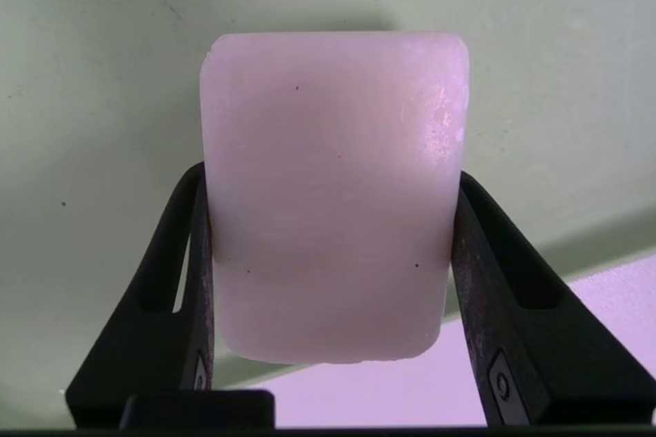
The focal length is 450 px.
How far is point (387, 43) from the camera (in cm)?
10.2
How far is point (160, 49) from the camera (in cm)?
13.4
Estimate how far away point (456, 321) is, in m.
0.154
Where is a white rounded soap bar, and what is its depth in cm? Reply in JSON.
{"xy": [334, 107], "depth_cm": 10.4}
